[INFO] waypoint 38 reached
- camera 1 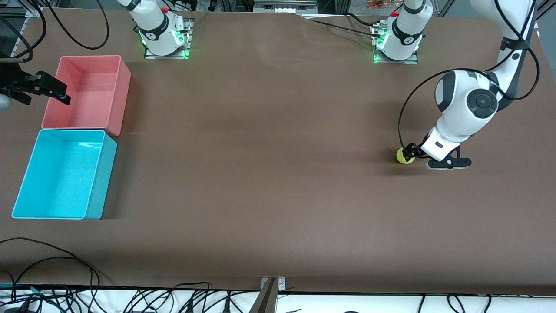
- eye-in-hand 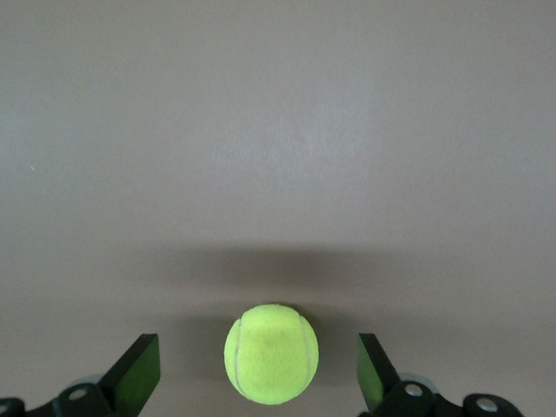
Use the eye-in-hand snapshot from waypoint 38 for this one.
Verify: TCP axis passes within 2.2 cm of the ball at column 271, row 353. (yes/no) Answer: no
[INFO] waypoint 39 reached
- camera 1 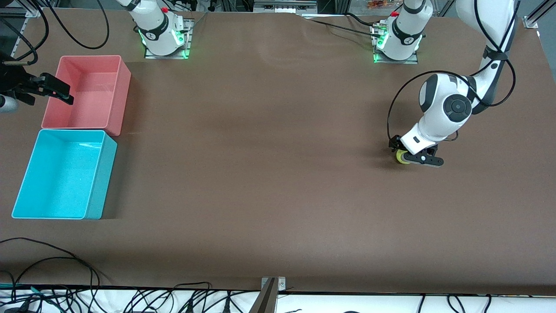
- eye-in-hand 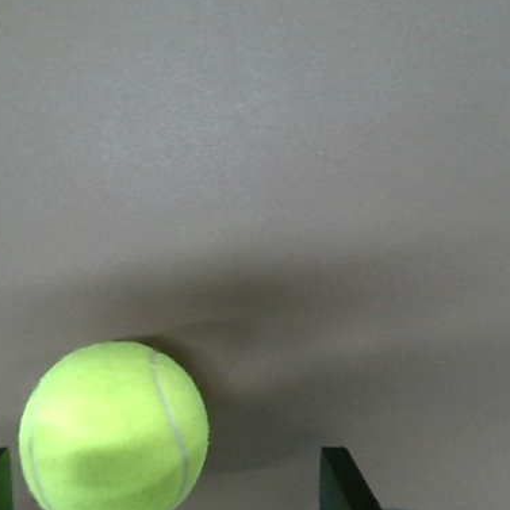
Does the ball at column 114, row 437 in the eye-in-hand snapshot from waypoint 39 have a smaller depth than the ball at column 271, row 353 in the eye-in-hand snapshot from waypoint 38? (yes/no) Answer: yes
